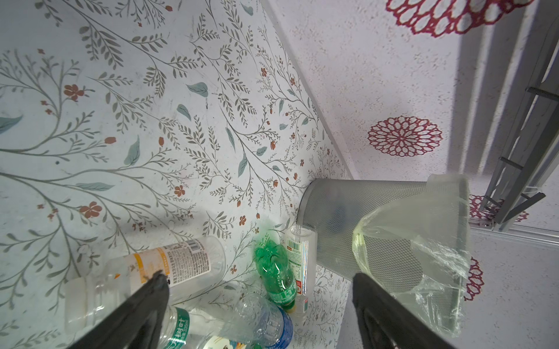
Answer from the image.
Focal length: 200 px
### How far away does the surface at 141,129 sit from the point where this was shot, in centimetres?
22

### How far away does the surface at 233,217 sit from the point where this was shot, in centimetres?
33

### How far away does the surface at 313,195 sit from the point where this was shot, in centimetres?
48

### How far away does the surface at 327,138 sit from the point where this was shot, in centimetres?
57

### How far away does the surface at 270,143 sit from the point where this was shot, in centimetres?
39

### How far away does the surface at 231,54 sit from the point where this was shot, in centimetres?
31

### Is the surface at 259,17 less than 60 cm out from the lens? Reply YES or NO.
YES

